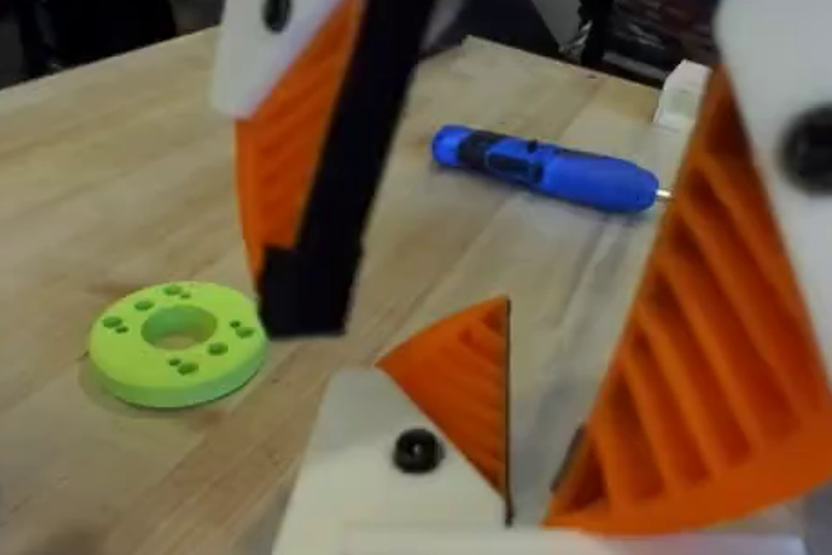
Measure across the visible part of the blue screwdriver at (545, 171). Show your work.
Physical size: about 4.5 cm
Edges: (541, 195), (551, 145)
Size in pixels = sqrt((551 - 541)^2 + (195 - 145)^2) = 51 px
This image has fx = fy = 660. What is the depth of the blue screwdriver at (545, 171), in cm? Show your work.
Depth = focal length * physical size / size in pixels = 660 * 4.5 / 51 = 58.2 cm
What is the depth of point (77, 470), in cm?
32.0
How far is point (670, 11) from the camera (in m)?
1.71
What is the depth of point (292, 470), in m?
0.34
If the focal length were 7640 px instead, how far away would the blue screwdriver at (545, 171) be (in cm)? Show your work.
Depth = focal length * physical size / size in pixels = 7640 * 4.5 / 51 = 674.1 cm
